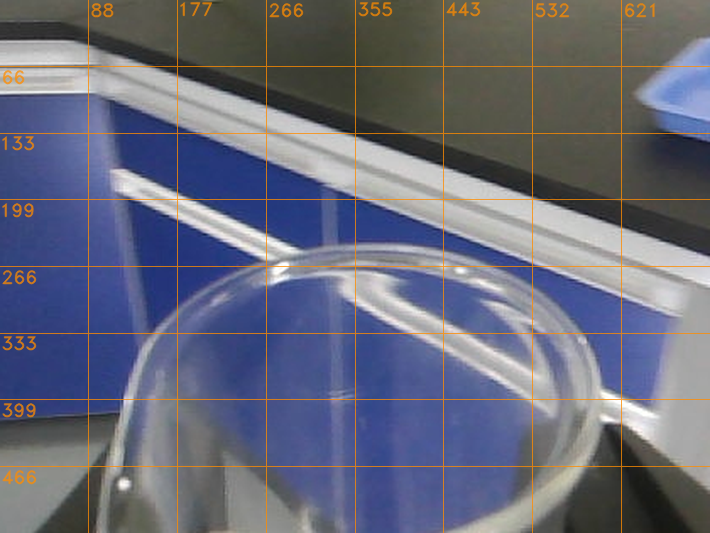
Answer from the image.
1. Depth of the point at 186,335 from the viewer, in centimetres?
11.6
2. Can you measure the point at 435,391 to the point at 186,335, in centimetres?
3.7
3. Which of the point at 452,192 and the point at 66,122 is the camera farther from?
point at 66,122
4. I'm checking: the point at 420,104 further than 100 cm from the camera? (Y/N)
N
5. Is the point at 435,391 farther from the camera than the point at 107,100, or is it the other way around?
point at 107,100
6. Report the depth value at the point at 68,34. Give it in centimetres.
106.8
